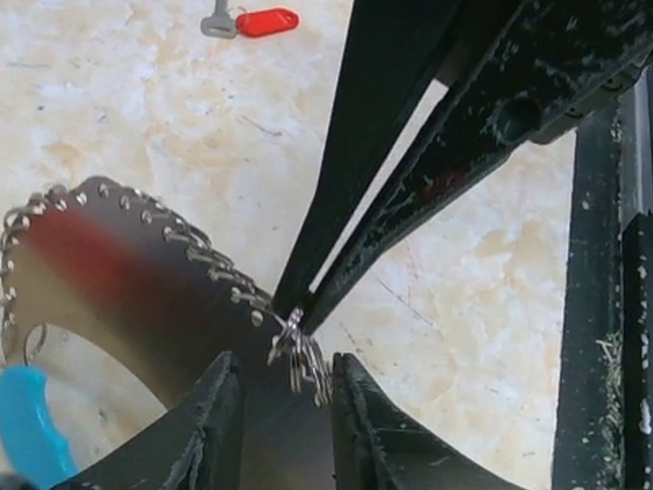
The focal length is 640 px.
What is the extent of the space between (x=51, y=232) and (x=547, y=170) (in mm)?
313

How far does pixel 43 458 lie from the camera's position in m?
0.225

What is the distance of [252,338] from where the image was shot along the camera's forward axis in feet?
0.553

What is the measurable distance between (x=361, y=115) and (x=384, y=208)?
21 millimetres

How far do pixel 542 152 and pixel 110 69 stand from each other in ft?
0.903

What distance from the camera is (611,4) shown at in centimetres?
10.0

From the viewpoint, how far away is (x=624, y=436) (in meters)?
0.315

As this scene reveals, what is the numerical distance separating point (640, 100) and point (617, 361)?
0.227m

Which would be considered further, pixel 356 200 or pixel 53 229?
pixel 53 229

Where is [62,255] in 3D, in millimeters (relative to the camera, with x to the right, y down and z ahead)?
(-83, 3, 195)

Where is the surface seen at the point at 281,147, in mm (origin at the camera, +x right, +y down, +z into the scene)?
(-26, -56, 372)

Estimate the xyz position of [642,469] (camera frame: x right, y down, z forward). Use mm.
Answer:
(142, 101, 289)

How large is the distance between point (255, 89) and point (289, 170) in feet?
0.235

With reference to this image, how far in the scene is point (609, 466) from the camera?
0.998ft

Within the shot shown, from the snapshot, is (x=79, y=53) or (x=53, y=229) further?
(x=79, y=53)

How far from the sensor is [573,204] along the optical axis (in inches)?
16.57

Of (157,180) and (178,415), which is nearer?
(178,415)

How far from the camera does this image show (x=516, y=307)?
333 mm

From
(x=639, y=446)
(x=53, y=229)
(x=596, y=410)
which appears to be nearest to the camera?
(x=53, y=229)

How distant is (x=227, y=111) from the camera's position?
0.382 m

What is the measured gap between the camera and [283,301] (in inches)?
6.38

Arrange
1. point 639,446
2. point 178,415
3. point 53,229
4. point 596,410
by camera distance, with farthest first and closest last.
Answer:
point 596,410 → point 639,446 → point 53,229 → point 178,415

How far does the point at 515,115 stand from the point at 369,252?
0.044 metres
